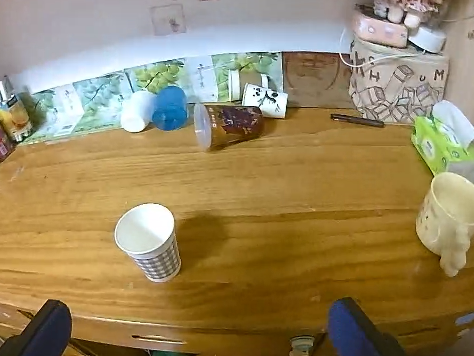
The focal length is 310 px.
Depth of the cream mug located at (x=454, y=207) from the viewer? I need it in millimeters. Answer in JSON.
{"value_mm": 329}
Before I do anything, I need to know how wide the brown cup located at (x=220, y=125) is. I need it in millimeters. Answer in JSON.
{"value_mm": 69}
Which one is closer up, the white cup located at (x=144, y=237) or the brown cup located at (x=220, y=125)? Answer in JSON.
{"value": "white cup"}
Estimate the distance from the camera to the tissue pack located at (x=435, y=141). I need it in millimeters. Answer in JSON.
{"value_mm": 401}
